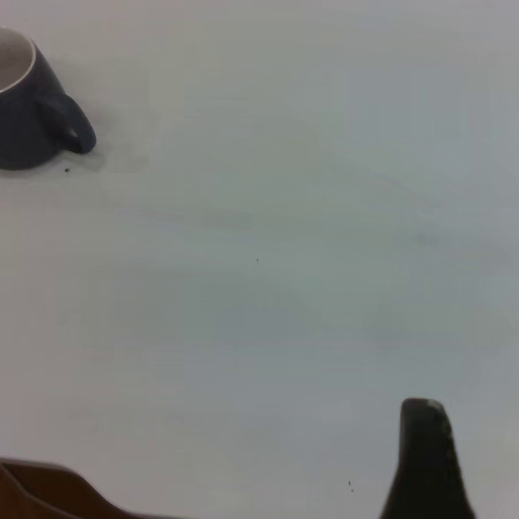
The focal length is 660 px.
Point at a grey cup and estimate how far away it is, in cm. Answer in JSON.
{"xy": [14, 103], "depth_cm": 50.6}
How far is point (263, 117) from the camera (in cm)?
59.8
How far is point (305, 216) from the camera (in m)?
0.549
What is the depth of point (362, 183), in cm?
56.5
